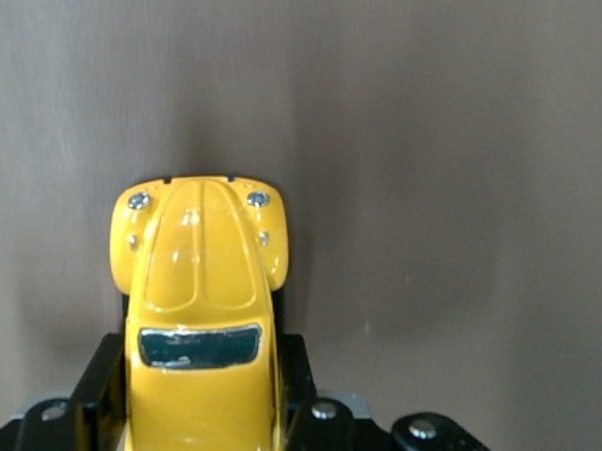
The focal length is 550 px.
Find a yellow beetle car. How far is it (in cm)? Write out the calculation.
Location: (199, 254)
Edges: (126, 333), (274, 333)
Apparent size = 274 − 126 = 148 px
Actual size ≈ 3.5 cm
Distance = focal length × actual size / apparent size = 550 × 3.5 / 148 = 13.0 cm
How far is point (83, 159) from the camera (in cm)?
15.3
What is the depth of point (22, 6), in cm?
14.9
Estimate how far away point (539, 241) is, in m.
0.163
